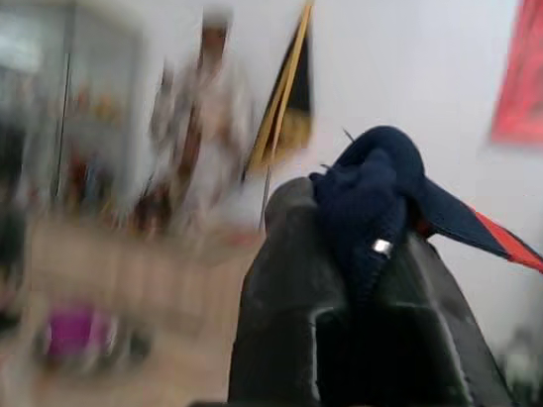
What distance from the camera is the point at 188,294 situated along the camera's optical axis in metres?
0.918

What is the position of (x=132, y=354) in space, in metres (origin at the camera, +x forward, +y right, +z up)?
(0.761, -0.270, -0.290)

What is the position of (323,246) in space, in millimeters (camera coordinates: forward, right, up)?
(77, 10, -8)

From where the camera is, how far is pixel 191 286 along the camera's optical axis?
0.916m

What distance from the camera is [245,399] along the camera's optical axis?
0.250 ft

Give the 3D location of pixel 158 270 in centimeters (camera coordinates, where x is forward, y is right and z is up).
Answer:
(93.9, -27.1, -15.8)

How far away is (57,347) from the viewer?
694mm

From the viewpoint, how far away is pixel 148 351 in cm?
82.7

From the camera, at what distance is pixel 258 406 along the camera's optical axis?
62 mm

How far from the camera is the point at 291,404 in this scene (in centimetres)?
6.9

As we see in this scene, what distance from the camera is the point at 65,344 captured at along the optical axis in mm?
702

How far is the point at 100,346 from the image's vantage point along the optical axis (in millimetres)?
734
